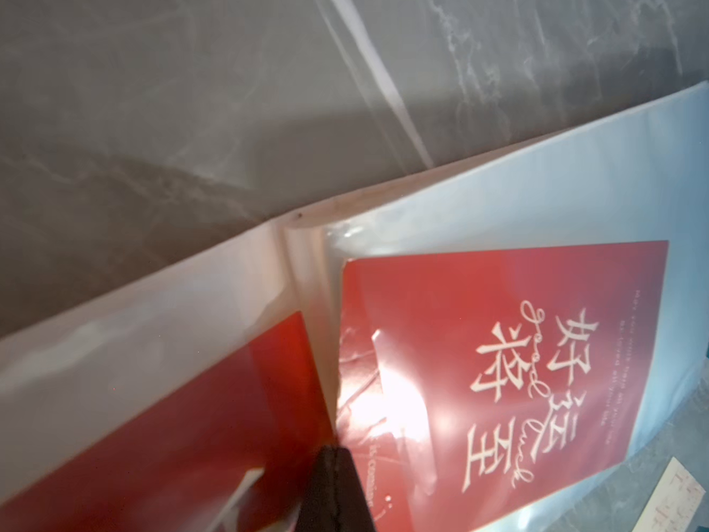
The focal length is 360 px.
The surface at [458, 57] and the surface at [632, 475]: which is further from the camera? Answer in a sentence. The surface at [632, 475] lies farther out.
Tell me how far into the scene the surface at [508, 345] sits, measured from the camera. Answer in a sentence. The depth is 0.120 metres.
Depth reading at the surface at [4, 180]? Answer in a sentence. I'd say 0.073 metres.
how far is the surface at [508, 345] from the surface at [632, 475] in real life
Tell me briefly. Looks like 0.205 metres.
